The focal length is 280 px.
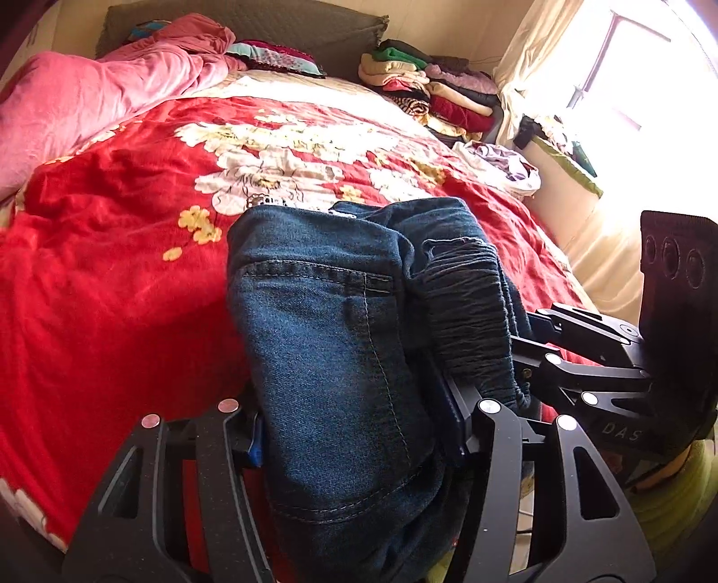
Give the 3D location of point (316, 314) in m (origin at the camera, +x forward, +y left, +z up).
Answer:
(0.103, 0.016, -0.011)

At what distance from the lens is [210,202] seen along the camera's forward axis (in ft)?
0.730

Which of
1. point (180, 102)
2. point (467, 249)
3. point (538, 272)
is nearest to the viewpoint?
point (467, 249)

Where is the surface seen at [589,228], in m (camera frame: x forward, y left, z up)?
(1.160, -1.342, 0.331)

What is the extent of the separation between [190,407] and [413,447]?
11.7cm

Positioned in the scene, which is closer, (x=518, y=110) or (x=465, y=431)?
(x=465, y=431)

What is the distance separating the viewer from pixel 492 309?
0.101 m

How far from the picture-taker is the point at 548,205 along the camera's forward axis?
142.3 centimetres

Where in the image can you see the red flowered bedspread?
(112,292)

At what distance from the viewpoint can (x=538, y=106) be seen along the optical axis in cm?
146.4

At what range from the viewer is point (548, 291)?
12.78 inches

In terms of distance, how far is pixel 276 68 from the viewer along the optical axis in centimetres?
115.9

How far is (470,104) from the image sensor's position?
145.1 cm

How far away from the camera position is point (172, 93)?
1.527 feet

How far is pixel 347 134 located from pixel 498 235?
0.329 meters

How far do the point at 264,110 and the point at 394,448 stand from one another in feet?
2.014

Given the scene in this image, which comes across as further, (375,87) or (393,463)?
(375,87)

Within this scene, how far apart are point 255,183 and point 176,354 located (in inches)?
7.82

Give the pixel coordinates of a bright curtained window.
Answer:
(628, 89)

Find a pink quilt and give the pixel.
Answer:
(89, 99)
